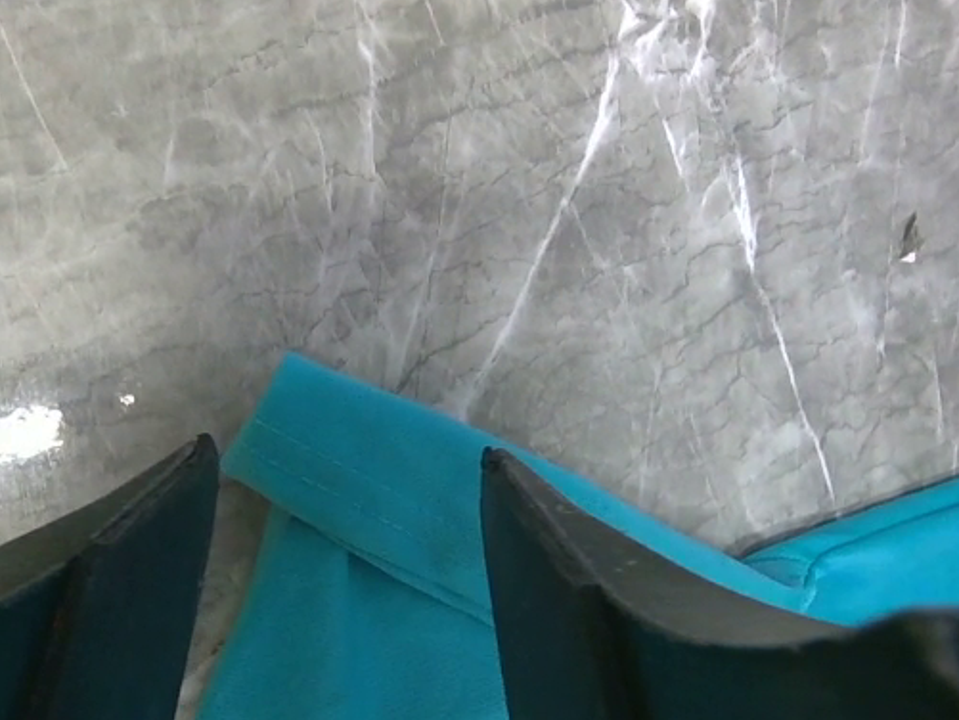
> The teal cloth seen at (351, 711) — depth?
~7.0 in.
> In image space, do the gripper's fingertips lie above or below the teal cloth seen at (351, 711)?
Above.
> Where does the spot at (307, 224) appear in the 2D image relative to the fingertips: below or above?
Above.
